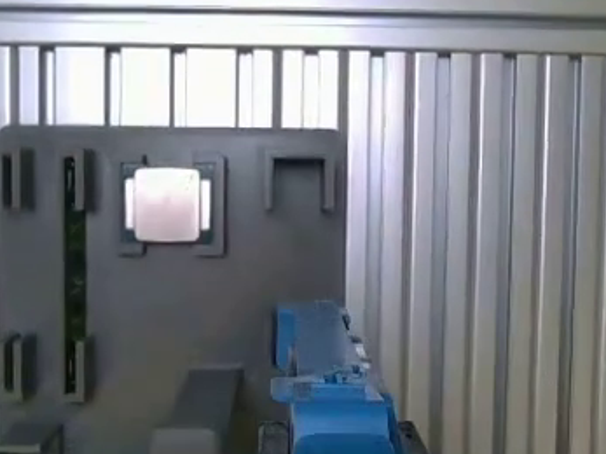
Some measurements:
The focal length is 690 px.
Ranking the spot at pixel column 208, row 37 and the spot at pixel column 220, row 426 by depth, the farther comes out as the spot at pixel column 208, row 37.
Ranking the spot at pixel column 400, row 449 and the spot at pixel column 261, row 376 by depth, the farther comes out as the spot at pixel column 261, row 376.
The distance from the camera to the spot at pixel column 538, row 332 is 16.6 in.
